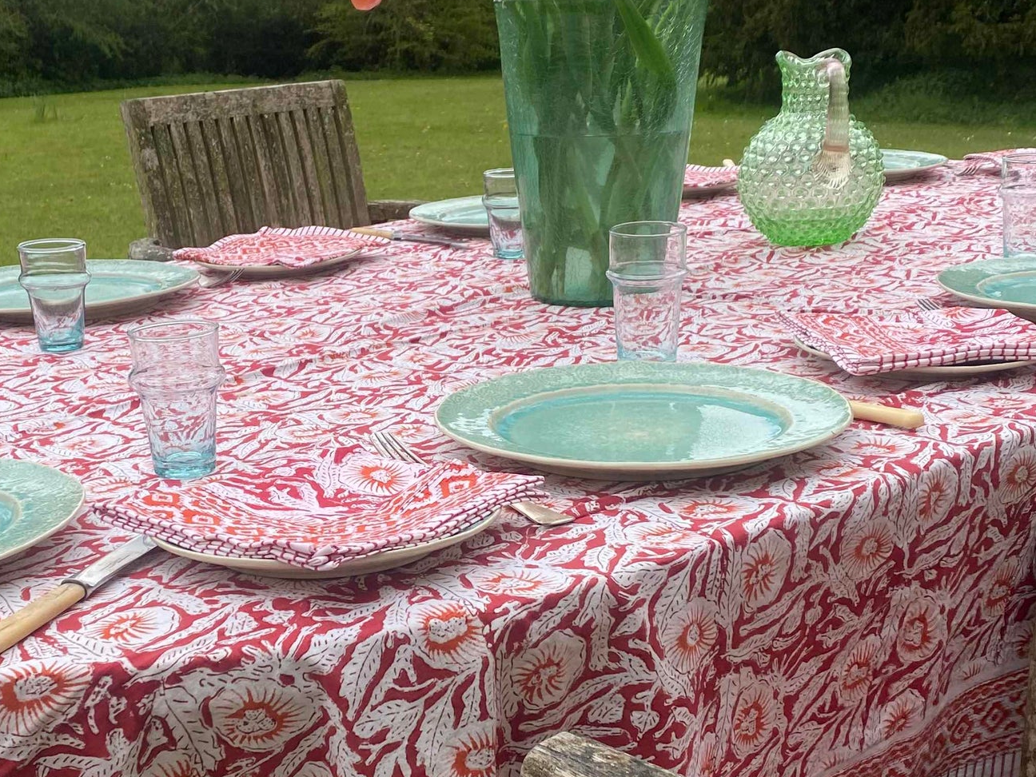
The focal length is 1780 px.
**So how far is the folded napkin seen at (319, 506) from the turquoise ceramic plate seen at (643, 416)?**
250 millimetres

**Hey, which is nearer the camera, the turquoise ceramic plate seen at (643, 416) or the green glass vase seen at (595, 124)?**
the turquoise ceramic plate

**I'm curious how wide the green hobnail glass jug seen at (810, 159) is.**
125 millimetres

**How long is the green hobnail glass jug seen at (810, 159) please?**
180 millimetres

